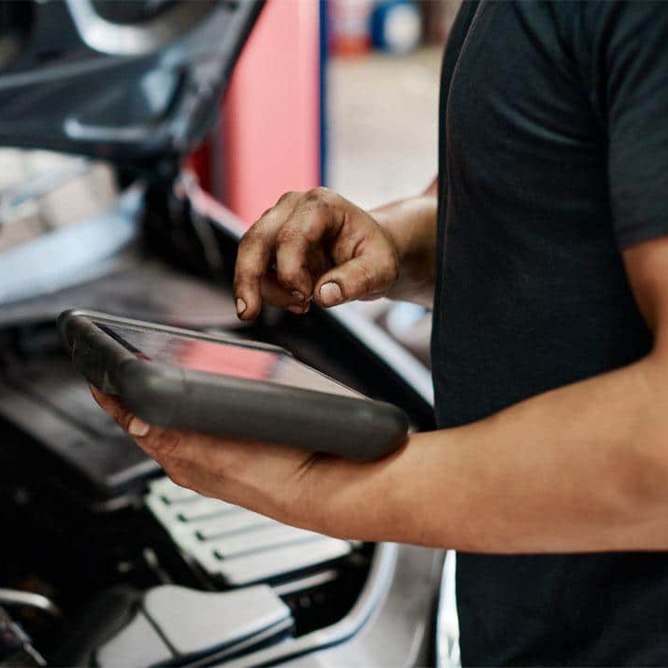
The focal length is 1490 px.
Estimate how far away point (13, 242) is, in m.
2.164
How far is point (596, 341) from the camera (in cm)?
112.5
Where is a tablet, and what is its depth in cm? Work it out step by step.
Position in the image: (225, 388)
Endpoints: (63, 340), (404, 439)
Size in the image = √((404 - 63)² + (439 - 340)²) = 355 px
Physical size ≈ 25.7 cm
Distance from the camera = focal length · physical size / size in the image = 1490 · 25.7 / 355 = 107.9 cm
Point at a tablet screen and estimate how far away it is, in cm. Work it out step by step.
Position in the image: (223, 358)
Endpoints: (100, 328), (361, 394)
Size in the image = √((361 - 100)² + (394 - 328)²) = 269 px
Physical size ≈ 21.0 cm
Distance from the camera = focal length · physical size / size in the image = 1490 · 21.0 / 269 = 116.3 cm
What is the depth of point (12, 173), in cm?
225.8
